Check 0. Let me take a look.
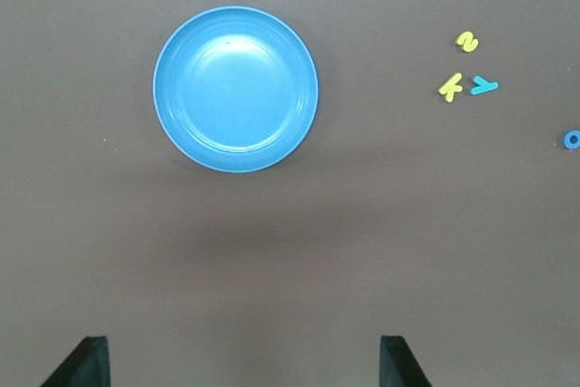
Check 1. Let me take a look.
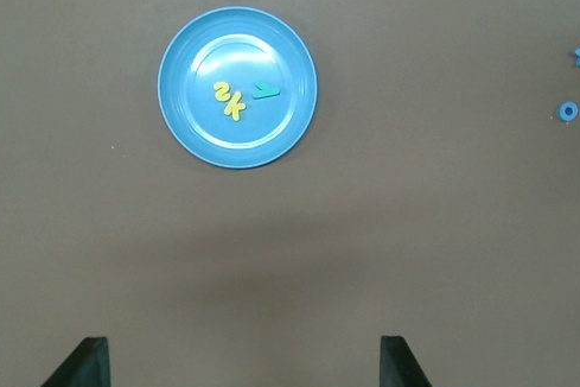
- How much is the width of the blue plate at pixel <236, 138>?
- About 19.8 cm.
